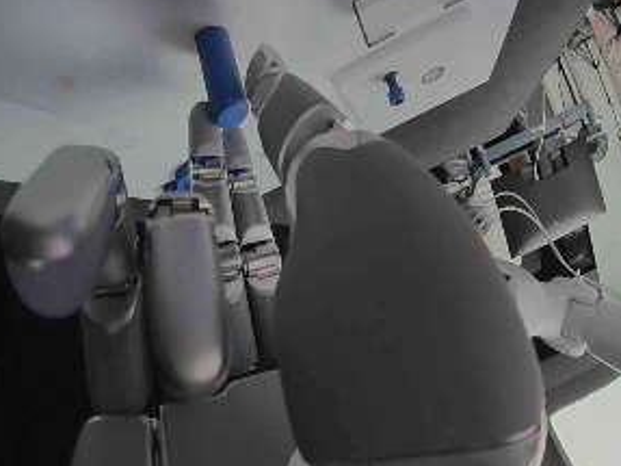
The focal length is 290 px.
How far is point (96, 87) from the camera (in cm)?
13.1
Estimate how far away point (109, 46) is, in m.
0.12
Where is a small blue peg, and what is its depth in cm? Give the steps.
Pixel: (219, 72)
Edge pixels: (208, 26), (234, 129)
Size in the image = sqrt((234 - 208)^2 + (129 - 26)^2) = 106 px
Physical size ≈ 4.5 cm
Distance = focal length * physical size / size in the image = 290 * 4.5 / 106 = 12.3 cm
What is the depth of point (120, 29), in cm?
11.0
